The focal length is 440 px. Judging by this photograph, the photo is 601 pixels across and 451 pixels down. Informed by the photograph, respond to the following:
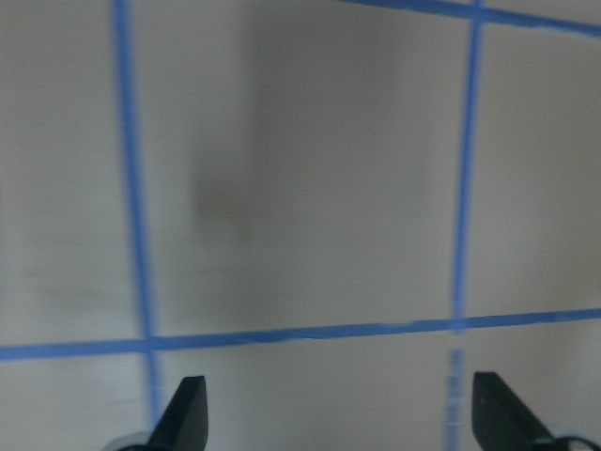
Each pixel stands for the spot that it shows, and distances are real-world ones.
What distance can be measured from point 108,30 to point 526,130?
0.291 m

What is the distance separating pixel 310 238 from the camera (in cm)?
30.4

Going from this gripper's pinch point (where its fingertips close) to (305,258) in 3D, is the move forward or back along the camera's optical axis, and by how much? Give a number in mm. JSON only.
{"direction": "forward", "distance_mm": 146}

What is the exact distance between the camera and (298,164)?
29.3cm

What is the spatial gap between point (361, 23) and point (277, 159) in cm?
10.4

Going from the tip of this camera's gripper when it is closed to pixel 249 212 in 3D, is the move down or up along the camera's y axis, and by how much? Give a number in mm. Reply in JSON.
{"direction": "up", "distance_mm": 67}

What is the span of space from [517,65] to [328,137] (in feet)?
0.489

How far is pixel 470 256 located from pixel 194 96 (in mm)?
229

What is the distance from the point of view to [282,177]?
29.2cm

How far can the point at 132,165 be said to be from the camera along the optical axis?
0.272 metres

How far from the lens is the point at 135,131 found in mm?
269

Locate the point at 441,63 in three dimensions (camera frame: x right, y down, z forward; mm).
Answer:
(96, -113, 300)

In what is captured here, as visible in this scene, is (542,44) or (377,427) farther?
(377,427)

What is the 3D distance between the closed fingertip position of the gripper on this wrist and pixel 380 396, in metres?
0.198

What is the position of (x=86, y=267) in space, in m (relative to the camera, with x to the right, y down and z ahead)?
(-0.138, 0.026, 0.278)

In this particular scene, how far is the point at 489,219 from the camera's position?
1.079ft

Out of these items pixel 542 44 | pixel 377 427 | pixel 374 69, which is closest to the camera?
pixel 374 69

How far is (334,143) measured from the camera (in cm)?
29.5

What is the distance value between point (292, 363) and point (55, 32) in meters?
0.260

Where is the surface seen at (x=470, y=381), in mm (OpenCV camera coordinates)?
(136, 125, 352)

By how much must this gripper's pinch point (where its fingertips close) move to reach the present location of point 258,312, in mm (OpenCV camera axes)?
(-44, 2, 146)

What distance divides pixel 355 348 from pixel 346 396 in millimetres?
39

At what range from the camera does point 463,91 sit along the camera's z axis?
307mm

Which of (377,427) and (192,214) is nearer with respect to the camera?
(192,214)

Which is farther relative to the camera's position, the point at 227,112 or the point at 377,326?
the point at 377,326

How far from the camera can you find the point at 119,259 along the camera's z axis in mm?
281

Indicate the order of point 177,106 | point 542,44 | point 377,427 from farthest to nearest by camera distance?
point 377,427 → point 542,44 → point 177,106
